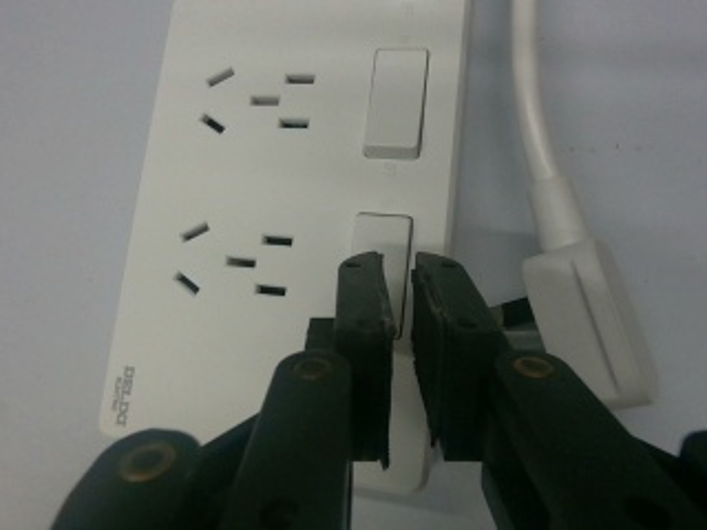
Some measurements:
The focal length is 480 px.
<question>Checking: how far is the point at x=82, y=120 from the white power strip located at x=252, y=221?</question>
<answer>About 93 mm apart.</answer>
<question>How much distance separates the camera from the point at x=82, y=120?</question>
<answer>170 mm.</answer>
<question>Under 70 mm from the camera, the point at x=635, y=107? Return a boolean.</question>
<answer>False</answer>
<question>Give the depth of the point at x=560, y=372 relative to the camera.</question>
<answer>I'd estimate 68 mm.</answer>
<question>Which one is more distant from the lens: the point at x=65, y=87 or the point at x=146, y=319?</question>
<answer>The point at x=65, y=87 is more distant.</answer>
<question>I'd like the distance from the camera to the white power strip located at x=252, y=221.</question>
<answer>I'd estimate 124 mm.</answer>
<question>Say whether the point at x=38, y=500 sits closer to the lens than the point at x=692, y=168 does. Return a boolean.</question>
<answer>False</answer>
